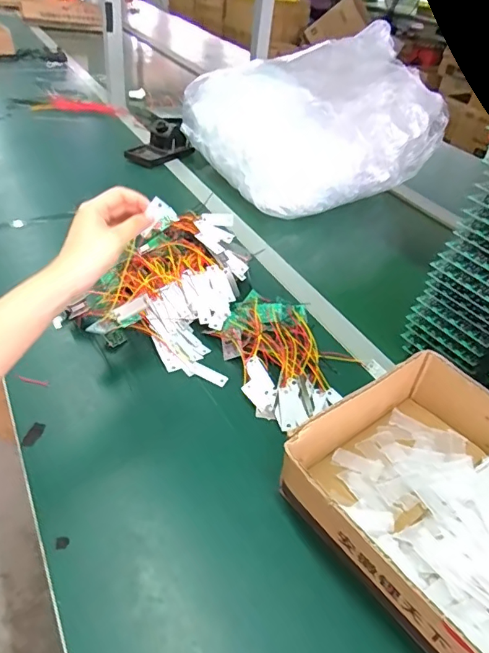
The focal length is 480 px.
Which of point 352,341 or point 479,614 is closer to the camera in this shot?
point 479,614

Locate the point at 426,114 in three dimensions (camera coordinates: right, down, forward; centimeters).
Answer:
(34.1, -39.6, 90.4)

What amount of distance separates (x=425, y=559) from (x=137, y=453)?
0.291 meters

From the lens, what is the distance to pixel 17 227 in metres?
0.826

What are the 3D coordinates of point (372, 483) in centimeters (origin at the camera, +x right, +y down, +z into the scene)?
(12.1, 14.9, 45.8)

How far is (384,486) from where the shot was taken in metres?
0.455

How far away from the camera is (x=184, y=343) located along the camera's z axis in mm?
601

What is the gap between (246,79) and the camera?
87.1 centimetres

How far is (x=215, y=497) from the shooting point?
46.3 centimetres

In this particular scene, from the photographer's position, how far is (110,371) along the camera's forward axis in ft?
1.962

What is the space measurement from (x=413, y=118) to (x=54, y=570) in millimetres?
892

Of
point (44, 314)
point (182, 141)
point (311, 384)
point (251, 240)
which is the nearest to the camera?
point (44, 314)

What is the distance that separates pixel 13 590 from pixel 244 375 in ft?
2.876

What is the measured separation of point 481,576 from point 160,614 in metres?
0.251

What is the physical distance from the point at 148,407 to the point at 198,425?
0.218 ft

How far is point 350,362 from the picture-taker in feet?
1.984

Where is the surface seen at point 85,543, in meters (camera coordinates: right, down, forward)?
(-0.136, 0.185, 0.413)

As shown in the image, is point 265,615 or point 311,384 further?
point 311,384

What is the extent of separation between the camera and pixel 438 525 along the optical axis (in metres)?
0.414

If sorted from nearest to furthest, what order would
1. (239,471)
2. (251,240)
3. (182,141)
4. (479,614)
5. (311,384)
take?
(479,614), (239,471), (311,384), (251,240), (182,141)

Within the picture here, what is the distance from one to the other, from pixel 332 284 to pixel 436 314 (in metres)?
0.482

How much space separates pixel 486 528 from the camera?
0.413 m
